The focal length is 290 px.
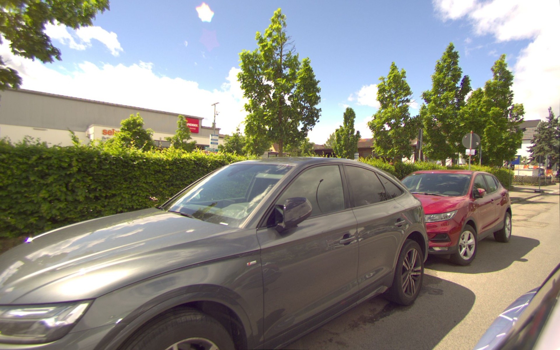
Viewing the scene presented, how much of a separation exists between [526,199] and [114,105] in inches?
1615

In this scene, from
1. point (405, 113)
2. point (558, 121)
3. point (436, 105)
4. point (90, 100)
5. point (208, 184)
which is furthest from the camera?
point (558, 121)

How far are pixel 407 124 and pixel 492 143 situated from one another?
15.2m

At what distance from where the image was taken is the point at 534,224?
28.8ft

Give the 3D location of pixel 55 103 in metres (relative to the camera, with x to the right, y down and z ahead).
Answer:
(-25.02, -7.42, 32.84)

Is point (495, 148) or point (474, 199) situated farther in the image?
point (495, 148)

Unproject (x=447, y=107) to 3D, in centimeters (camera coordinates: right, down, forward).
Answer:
(970, -349, 1643)

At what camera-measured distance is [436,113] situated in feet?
53.8

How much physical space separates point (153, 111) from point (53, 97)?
10.9 meters

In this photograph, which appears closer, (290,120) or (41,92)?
(290,120)

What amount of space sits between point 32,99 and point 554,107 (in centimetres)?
7730

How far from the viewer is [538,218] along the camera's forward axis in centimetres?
964

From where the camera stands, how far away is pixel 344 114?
138ft

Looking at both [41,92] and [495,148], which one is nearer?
[495,148]

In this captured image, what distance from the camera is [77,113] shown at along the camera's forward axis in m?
34.2

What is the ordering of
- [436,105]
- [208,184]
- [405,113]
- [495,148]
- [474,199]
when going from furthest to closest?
[495,148], [436,105], [405,113], [474,199], [208,184]

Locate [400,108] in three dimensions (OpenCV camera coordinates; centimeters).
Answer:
(530, -260, 1235)

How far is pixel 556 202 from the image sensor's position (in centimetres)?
1465

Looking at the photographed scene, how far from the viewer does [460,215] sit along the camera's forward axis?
4.70m

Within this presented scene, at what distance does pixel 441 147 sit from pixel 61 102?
38.4m

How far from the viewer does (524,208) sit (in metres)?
12.3

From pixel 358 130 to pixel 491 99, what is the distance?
19987 mm

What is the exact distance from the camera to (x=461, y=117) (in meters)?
15.9
